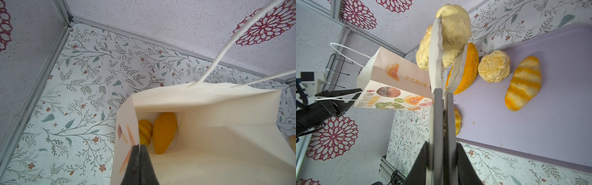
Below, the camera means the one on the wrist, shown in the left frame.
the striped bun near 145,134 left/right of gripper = Right.
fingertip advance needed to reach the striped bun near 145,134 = 14.9 cm.
